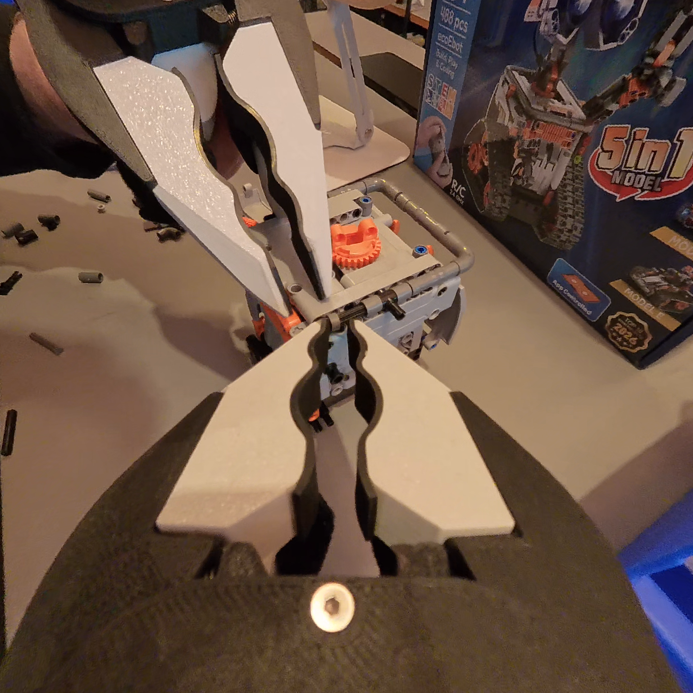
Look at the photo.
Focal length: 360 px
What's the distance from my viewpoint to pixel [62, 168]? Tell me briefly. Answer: About 8.4 inches.
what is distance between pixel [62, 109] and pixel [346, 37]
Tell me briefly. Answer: That's roughly 10.5 inches.
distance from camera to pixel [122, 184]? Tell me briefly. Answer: I'd say 15.4 inches.
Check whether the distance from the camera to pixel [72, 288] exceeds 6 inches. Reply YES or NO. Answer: YES.
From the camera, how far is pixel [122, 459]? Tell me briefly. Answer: Approximately 8.5 inches.
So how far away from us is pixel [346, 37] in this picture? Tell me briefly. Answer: Somewhere near 13.2 inches.
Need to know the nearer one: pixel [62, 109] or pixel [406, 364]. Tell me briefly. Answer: Pretty sure it's pixel [406, 364].
